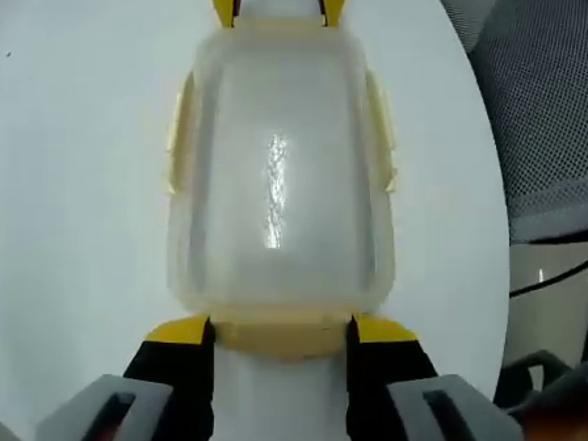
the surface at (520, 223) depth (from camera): 167mm
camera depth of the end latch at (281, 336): 117mm
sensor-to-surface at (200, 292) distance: 127mm
